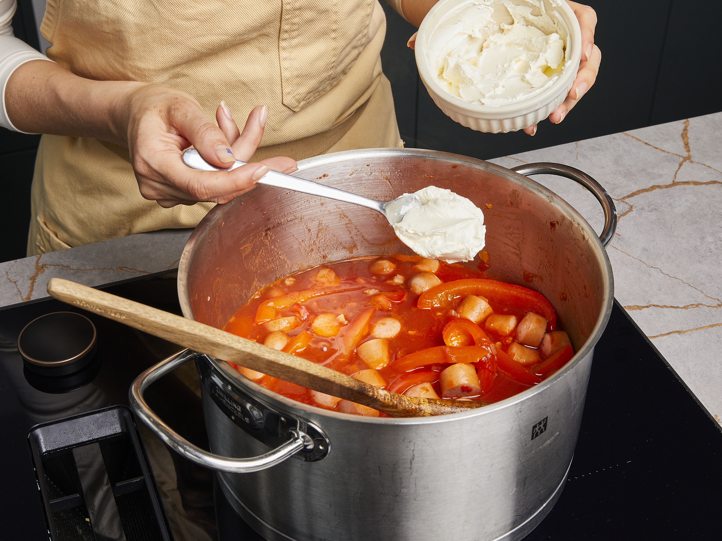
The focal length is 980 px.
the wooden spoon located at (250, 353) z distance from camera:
47.2 cm
